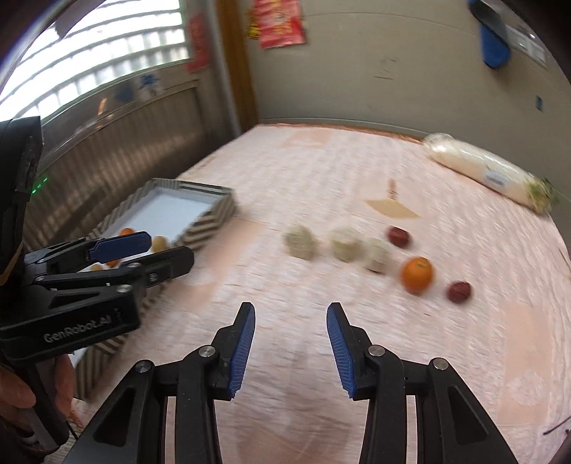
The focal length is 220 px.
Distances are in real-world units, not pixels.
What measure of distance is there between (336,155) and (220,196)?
0.791 feet

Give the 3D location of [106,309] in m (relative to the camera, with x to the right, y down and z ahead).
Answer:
(-0.071, 0.022, 0.063)

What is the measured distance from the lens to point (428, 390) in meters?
0.054

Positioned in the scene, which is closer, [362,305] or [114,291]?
[114,291]

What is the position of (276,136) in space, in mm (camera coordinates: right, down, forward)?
(-25, -303, 513)

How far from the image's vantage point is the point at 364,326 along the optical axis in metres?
0.166

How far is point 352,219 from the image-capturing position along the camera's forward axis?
0.257 metres

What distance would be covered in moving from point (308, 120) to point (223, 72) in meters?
0.350

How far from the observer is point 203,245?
254mm

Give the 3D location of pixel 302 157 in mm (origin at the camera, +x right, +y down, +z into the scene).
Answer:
(31, -184, 395)

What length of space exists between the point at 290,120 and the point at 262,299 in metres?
0.733

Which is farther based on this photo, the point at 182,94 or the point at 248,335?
the point at 182,94

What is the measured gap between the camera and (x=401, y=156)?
0.374 meters

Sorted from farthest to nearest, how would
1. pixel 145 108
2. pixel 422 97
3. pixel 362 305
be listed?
pixel 422 97
pixel 145 108
pixel 362 305

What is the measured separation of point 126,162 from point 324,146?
1.577ft

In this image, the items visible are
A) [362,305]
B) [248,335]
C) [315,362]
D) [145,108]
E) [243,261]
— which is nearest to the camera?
[248,335]

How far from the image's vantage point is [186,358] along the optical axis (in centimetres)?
7.1

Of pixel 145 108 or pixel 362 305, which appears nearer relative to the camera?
pixel 362 305

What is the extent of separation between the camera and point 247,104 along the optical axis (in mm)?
666

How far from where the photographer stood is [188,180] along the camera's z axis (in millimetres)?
404

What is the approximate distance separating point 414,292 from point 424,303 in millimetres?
15

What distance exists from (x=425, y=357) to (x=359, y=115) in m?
0.707

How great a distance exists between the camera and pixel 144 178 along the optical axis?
0.472m
